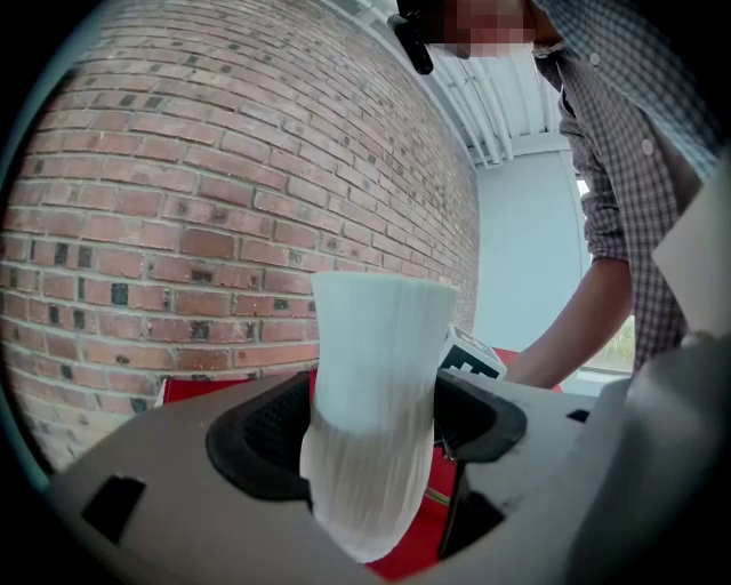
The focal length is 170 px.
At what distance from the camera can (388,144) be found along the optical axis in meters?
0.579

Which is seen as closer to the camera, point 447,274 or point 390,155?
point 390,155

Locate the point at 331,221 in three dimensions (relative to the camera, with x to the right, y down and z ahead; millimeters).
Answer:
(-98, -191, 450)

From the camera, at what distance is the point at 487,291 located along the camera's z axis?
1623mm

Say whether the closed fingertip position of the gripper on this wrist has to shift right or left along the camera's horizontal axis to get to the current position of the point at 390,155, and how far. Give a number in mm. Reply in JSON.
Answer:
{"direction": "right", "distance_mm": 83}

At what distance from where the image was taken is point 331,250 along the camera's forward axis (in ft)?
1.512

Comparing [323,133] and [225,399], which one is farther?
[323,133]

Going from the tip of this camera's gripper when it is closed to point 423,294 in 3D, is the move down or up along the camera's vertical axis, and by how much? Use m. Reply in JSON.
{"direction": "up", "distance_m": 0.052}

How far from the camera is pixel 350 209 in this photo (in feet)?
1.599

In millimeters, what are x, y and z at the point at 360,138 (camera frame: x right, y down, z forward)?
(-24, -525, 483)

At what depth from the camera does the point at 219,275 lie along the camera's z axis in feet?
0.927

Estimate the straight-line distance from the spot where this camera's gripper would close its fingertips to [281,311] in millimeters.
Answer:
341

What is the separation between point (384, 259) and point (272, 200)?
15.72 inches

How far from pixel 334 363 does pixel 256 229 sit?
1.245ft

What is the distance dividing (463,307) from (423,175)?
1052 millimetres

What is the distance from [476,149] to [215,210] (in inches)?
84.43

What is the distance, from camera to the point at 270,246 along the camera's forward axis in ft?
1.145

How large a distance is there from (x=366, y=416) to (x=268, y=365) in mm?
400

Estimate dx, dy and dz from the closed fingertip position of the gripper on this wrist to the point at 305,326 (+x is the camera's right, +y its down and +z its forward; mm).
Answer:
(-167, 38, 314)

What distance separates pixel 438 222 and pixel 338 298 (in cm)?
100.7

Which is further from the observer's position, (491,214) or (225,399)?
(491,214)

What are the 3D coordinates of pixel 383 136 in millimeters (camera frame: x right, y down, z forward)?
(63, -617, 553)

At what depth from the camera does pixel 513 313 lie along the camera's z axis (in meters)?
1.443

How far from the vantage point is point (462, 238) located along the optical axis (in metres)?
1.206

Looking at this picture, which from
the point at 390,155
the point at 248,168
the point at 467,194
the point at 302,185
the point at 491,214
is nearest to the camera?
the point at 248,168

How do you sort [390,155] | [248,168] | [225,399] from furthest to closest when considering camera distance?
[390,155], [248,168], [225,399]

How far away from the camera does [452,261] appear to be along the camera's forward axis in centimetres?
108.0
